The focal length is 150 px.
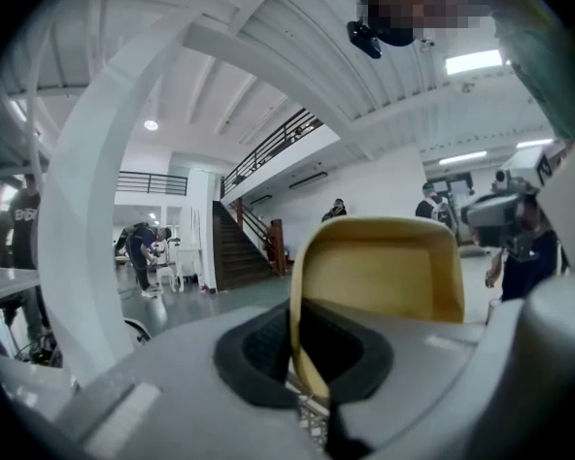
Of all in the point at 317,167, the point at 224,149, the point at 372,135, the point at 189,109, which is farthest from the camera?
the point at 224,149

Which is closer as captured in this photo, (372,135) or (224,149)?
(372,135)

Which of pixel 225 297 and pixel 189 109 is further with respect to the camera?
pixel 189 109

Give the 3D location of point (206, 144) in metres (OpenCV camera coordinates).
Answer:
(-3.310, -3.482, 5.022)

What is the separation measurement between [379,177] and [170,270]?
4.21 m

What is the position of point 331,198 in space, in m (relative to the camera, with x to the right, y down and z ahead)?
(1.067, -0.763, 3.411)

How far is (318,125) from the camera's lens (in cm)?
257.6

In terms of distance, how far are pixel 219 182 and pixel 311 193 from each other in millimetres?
4237

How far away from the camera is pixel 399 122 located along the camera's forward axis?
65.30 inches

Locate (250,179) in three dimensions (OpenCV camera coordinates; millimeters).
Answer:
(-999, -1359, 3726)

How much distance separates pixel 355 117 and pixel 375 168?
4.274ft

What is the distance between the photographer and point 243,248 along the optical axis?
3304mm

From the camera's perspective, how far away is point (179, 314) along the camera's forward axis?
128.1 centimetres

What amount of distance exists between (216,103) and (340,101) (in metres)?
4.74

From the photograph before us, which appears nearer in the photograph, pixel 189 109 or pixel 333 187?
pixel 333 187

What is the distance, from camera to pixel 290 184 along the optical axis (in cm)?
365.6

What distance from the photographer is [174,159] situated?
4723mm

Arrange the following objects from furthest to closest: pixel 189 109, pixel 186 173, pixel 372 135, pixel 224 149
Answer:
pixel 224 149 → pixel 186 173 → pixel 189 109 → pixel 372 135

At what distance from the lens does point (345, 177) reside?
3.15 m

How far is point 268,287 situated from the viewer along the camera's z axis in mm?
2251

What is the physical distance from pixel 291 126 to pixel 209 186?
2187mm

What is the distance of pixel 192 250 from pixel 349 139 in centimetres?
310.4

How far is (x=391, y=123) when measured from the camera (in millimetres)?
1706
